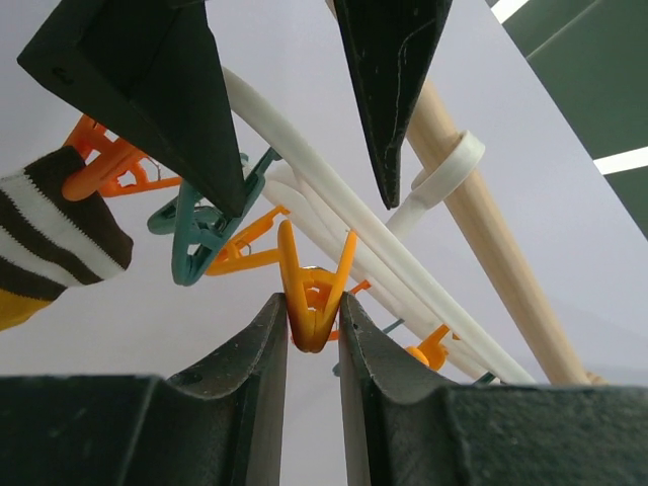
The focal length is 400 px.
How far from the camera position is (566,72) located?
2.400 feet

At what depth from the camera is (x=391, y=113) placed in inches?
4.19

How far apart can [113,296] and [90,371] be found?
0.106 meters

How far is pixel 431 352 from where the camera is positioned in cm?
23.1

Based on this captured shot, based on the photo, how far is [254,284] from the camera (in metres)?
0.569

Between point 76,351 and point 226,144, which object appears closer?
point 226,144

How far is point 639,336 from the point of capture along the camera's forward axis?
0.694 metres

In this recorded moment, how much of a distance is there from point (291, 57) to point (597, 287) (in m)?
0.629

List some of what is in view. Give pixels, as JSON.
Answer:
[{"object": "hanger ring", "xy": [334, 192]}]

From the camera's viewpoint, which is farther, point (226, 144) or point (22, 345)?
point (22, 345)

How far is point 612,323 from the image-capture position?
68.3 cm

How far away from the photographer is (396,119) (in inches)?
4.26

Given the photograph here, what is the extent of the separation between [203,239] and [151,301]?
431 mm

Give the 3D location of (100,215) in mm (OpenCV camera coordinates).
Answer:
(-99, -14, 175)

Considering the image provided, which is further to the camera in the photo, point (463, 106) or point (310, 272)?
point (463, 106)

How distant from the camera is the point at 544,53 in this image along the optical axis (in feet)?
2.370

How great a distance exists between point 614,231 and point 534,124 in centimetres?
23.7

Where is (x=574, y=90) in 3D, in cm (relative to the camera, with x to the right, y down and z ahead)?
(47.0, -29.2, 73.5)
